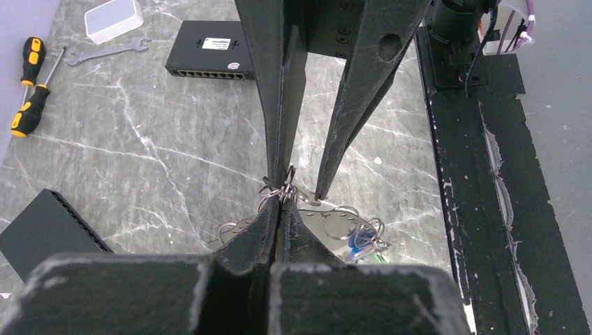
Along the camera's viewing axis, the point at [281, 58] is 4.5 inches out.
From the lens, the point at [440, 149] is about 15.7 inches away.
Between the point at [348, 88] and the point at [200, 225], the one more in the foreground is the point at [348, 88].
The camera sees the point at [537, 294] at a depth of 12.7 inches.
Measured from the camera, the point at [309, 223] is 15.5 inches away.
